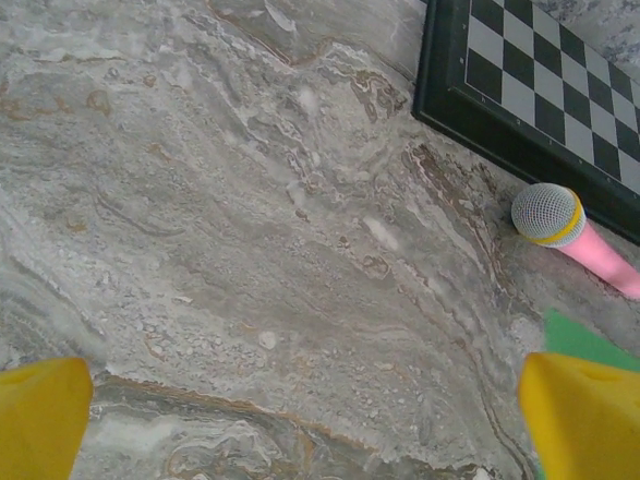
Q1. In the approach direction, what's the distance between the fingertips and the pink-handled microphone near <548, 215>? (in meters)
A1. around 0.238 meters

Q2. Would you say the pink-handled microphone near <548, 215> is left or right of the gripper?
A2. right

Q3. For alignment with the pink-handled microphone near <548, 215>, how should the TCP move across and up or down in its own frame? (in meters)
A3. right 0.196 meters and down 0.071 meters

